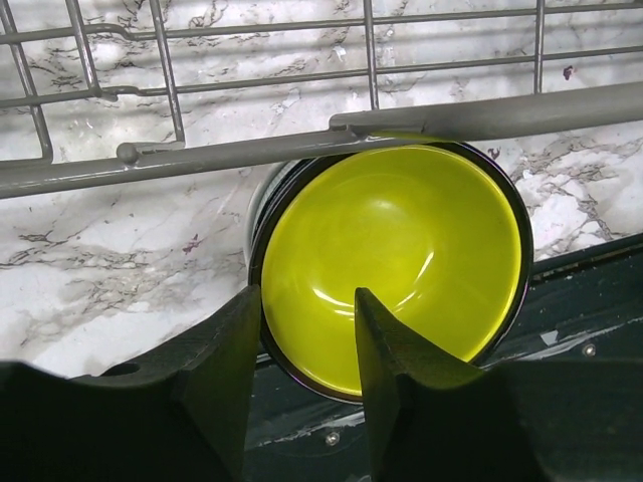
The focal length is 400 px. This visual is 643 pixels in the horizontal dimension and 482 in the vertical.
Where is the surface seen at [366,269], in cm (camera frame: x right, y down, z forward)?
(2.1, 1.2, 20.4)

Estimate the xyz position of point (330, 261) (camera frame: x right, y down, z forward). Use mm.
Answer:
(3, 8, 197)

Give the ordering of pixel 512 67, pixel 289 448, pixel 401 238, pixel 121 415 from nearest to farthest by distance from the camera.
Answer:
1. pixel 121 415
2. pixel 401 238
3. pixel 512 67
4. pixel 289 448

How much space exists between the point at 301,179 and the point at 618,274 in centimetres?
33.3

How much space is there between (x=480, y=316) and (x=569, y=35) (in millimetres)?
228

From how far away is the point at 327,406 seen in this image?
0.995 ft

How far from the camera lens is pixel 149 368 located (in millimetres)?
74

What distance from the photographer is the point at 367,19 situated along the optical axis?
0.244m

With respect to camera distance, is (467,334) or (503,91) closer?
(467,334)

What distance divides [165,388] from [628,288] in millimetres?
411

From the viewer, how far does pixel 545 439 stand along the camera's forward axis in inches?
1.17

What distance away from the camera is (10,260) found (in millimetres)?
231

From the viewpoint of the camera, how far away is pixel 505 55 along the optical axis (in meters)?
0.270

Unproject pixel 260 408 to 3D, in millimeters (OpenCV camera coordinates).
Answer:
(-48, 121, 292)

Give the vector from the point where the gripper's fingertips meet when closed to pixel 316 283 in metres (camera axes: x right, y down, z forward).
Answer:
(0.003, 0.000, 0.048)

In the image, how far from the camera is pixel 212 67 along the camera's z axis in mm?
231

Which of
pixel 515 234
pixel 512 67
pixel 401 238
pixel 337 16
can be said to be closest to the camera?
pixel 515 234

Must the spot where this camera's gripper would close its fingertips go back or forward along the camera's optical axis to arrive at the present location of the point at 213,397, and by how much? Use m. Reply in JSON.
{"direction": "back", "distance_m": 0.062}

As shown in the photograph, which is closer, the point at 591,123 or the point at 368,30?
the point at 591,123

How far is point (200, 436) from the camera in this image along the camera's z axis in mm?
79

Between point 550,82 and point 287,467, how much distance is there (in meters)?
0.350

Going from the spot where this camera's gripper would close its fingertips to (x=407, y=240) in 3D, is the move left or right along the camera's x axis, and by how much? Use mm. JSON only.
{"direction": "right", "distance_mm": 49}

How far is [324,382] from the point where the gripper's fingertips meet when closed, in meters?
0.050

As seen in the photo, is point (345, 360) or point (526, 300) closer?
point (345, 360)

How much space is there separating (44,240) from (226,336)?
0.649ft

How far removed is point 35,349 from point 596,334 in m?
0.439

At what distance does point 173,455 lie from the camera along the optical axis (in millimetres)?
66
